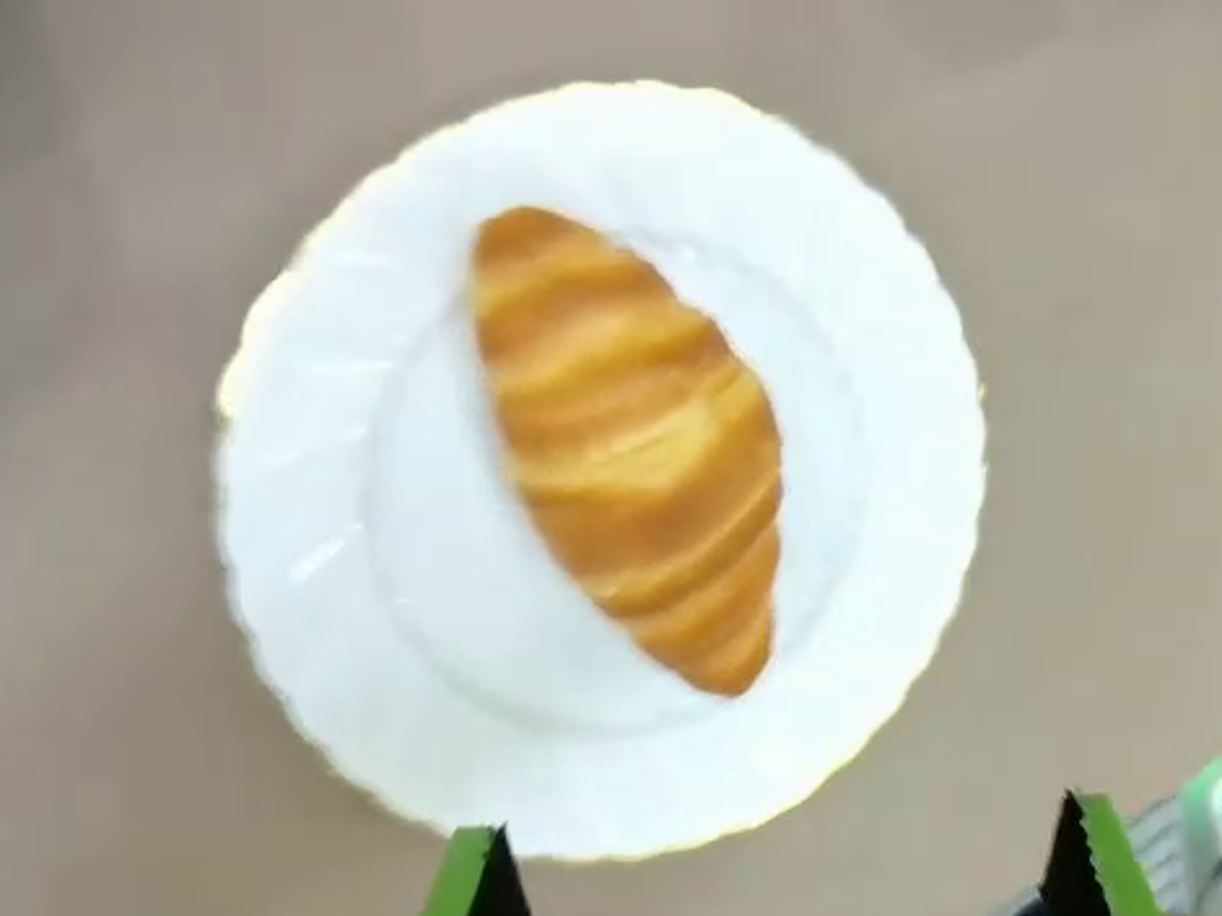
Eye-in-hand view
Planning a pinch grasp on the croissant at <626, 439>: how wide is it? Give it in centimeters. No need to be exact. 7 cm.
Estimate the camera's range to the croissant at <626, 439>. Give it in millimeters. 221 mm.
